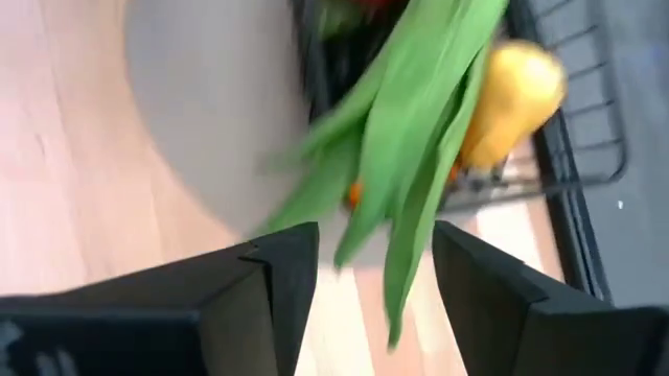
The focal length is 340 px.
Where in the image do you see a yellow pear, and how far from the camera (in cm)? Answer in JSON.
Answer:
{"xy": [511, 99], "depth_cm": 25.2}

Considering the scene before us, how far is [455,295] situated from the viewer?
8.3 centimetres

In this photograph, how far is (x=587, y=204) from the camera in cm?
40.9

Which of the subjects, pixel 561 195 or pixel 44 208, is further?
pixel 561 195

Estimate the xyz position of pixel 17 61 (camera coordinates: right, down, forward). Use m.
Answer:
(-0.221, -0.089, 0.233)

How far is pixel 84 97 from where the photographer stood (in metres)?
0.244

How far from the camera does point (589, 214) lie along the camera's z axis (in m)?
0.406

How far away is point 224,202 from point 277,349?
0.210 m

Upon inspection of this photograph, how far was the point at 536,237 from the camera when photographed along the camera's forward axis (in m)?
0.374

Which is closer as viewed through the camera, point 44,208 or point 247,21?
point 44,208

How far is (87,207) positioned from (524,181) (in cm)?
41.4

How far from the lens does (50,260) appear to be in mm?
221

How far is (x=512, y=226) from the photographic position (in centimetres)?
36.4

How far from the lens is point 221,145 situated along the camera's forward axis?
27.2cm

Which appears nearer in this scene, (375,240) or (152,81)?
(152,81)

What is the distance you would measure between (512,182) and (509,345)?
35.4 cm

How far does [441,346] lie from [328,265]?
0.134 m

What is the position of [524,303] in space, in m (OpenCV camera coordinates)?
(0.034, 0.021, 0.061)
